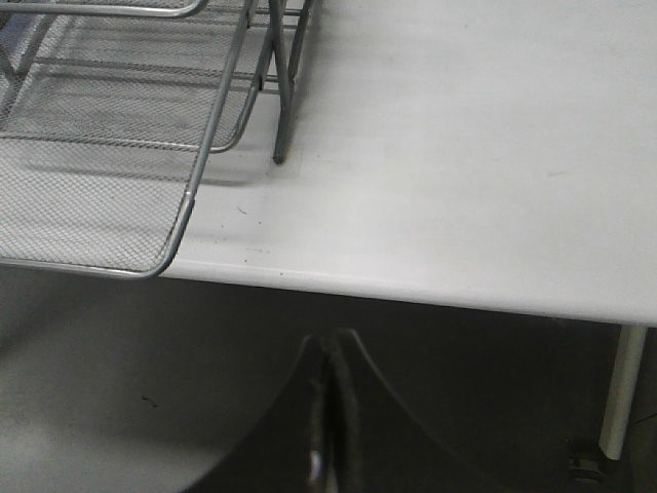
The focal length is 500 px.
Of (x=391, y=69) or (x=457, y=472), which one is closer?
(x=457, y=472)

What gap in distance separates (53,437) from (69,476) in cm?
9.7

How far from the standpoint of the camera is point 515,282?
39.5cm

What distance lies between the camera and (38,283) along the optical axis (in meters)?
1.268

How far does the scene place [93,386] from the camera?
1.145 metres

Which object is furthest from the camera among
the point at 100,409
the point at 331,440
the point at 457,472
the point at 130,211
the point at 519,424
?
the point at 100,409

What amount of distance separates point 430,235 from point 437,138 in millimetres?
106

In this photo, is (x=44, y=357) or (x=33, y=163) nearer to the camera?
(x=33, y=163)

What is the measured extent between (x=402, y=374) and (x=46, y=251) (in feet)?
2.587

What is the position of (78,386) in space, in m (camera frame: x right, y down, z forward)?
(-0.555, 0.342, 1.148)

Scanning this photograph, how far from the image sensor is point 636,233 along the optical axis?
41.1cm

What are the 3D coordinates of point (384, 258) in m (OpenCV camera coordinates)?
(0.048, 0.019, 0.411)

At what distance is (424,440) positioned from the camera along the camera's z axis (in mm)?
71

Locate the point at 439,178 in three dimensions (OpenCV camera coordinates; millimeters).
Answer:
(102, -50, 448)

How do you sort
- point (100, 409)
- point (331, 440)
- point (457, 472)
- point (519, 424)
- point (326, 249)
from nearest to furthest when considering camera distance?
point (457, 472) < point (331, 440) < point (326, 249) < point (519, 424) < point (100, 409)

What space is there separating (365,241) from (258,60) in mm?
178

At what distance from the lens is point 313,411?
0.264 ft

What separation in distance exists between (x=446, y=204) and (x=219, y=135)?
203mm

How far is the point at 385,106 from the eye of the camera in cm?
49.5

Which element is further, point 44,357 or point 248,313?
point 44,357

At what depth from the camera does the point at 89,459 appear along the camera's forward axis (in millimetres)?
1063

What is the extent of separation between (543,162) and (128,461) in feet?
3.287

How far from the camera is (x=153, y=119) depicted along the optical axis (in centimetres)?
49.0
